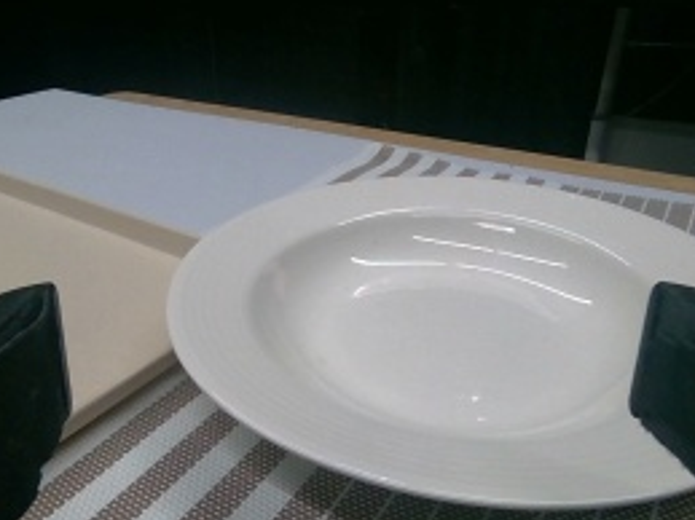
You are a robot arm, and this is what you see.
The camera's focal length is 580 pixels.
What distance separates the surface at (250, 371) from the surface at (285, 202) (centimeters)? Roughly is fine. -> 13 centimeters
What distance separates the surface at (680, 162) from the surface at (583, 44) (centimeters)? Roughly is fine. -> 39 centimeters
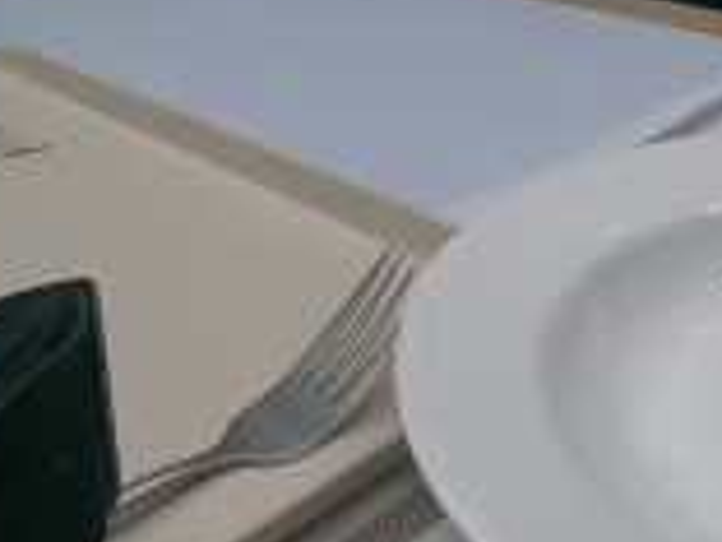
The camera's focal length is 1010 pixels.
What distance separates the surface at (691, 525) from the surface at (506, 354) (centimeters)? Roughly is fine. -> 5 centimeters
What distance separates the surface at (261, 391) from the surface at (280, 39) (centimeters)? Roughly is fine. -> 31 centimeters
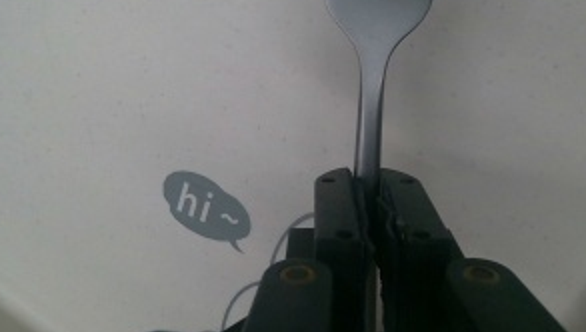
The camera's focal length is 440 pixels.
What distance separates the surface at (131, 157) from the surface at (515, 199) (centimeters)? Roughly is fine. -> 12 centimeters
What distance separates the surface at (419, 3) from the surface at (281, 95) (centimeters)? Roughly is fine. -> 6 centimeters
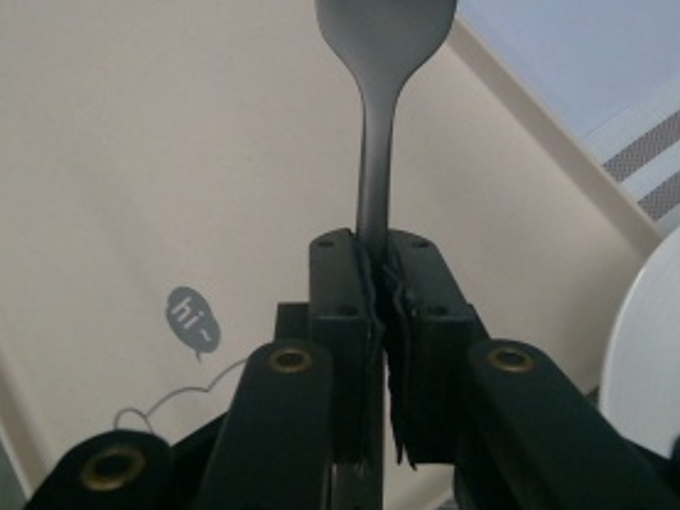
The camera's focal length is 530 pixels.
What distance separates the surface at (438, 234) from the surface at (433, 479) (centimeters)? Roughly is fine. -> 10 centimeters
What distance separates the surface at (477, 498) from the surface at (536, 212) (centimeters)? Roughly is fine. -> 19 centimeters
